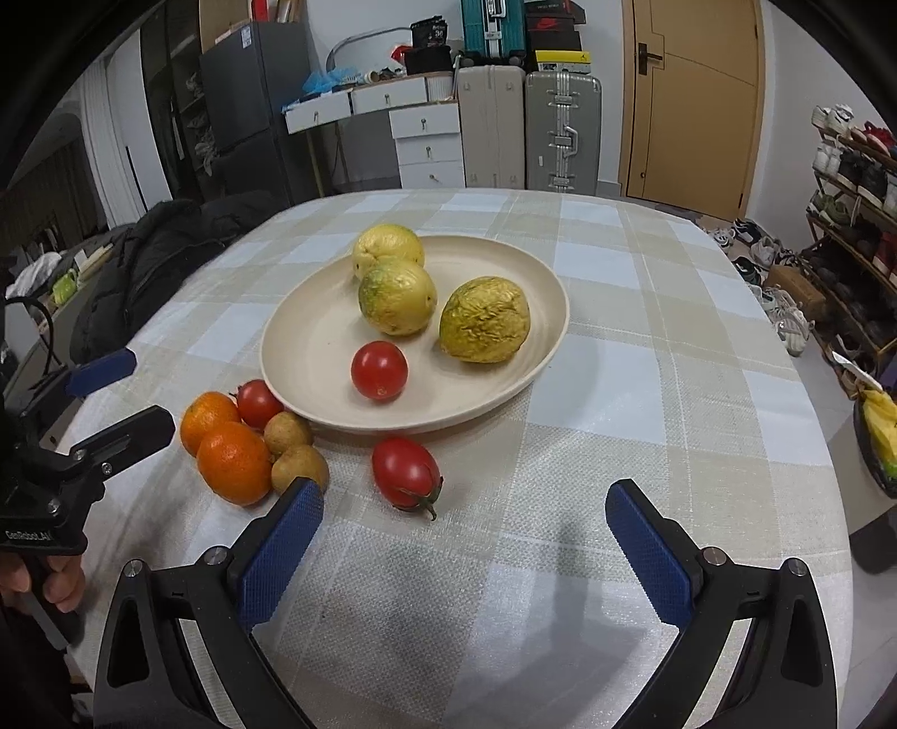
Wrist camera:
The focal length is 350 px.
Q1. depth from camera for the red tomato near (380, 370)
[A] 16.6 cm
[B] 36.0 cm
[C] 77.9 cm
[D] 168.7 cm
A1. A

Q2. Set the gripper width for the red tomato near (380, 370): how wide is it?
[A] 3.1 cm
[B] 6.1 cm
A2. A

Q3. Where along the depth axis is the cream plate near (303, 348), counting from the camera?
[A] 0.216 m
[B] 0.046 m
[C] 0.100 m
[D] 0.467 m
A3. A

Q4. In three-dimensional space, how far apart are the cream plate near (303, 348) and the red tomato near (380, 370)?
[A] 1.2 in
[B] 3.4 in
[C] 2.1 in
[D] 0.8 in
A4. B

